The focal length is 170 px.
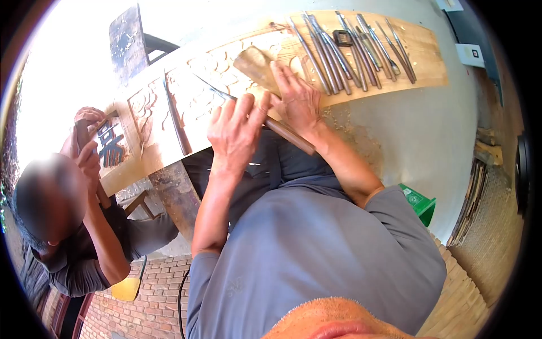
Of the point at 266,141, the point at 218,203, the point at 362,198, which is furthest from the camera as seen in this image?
the point at 266,141

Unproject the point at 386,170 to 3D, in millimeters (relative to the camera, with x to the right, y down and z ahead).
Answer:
(1058, -38, 1235)

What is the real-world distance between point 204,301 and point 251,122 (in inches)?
11.92

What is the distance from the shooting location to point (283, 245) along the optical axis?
0.808 feet

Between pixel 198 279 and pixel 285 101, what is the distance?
39.4 centimetres

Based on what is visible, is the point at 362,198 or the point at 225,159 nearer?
the point at 225,159

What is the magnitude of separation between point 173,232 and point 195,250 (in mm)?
431

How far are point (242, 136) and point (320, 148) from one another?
18.4 centimetres

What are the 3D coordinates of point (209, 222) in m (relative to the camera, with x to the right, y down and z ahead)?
(-0.119, 0.102, 0.349)

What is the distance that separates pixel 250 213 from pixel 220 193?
96mm

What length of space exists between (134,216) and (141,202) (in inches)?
16.77

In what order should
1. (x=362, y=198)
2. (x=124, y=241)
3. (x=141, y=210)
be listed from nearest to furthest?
(x=362, y=198)
(x=124, y=241)
(x=141, y=210)

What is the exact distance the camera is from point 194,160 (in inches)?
20.71

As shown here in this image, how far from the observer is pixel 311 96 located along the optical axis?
0.320m

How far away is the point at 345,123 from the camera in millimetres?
1054

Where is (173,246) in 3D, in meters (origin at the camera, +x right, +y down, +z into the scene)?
(-0.843, 0.661, 1.352)

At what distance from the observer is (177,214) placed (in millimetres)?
552

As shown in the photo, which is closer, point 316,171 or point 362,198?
point 362,198

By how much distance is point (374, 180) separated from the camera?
1.126 feet

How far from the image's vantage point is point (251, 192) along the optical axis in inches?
20.66

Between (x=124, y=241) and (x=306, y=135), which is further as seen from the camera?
(x=124, y=241)

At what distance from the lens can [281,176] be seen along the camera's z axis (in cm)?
45.6

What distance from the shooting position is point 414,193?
117.8 centimetres
